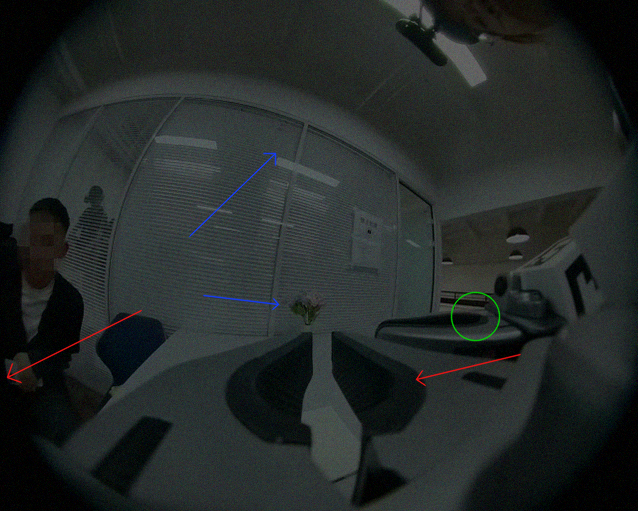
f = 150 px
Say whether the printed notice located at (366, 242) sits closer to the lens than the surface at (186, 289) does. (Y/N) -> N
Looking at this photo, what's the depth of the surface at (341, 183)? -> 114.6 centimetres
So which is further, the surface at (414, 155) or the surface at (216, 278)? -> the surface at (414, 155)
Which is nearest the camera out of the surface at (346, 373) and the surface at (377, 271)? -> the surface at (346, 373)
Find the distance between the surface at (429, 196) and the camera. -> 180.8 centimetres
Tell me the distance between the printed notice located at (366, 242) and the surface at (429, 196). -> 157.8 centimetres
